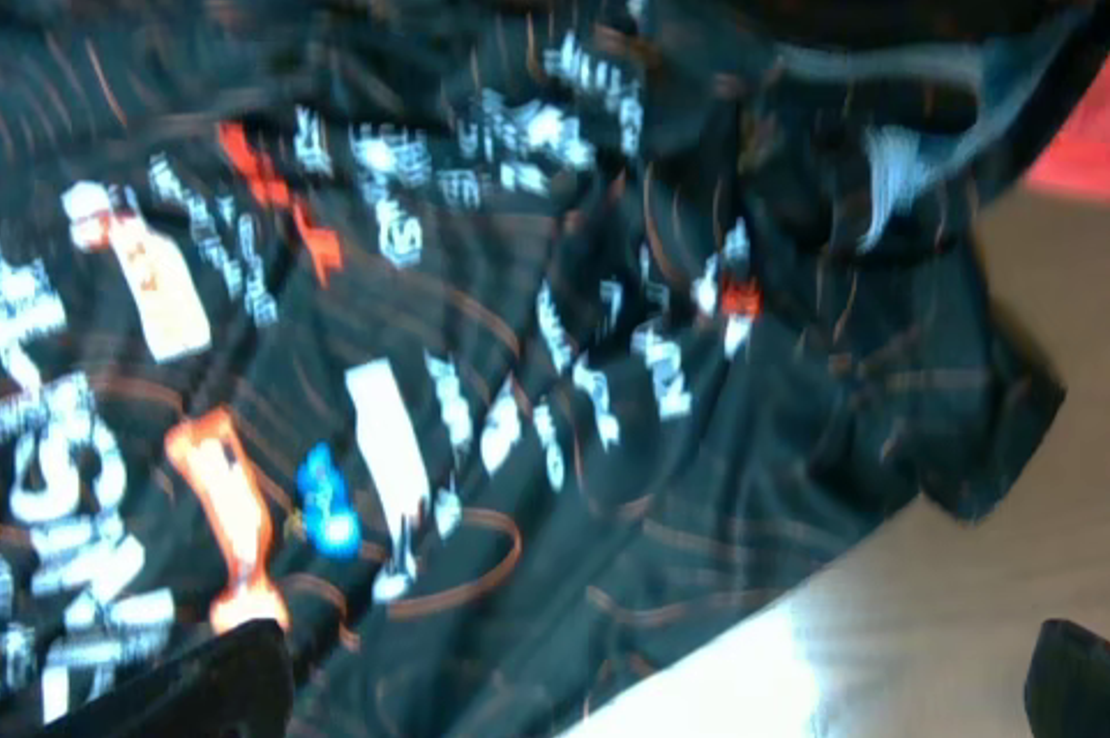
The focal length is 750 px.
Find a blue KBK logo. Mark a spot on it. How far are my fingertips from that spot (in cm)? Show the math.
Where the fingertips would meet: pixel (653, 681), depth ≈ 9.5 cm
Blue KBK logo: pixel (331, 522), depth ≈ 29.6 cm
Ahead = object depth − fingertip depth = 29.6 − 9.5 = 20.1 cm
Right of the fingertips ≈ -12.8 cm
Down from the fingertips ≈ 1.1 cm
Straight-line distance = √(ahead² + right² + down²) = √(20.1² + (-12.8)² + 1.1²) = 23.9 cm
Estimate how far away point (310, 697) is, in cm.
30.4
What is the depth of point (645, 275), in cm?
26.2
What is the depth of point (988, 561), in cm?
28.6
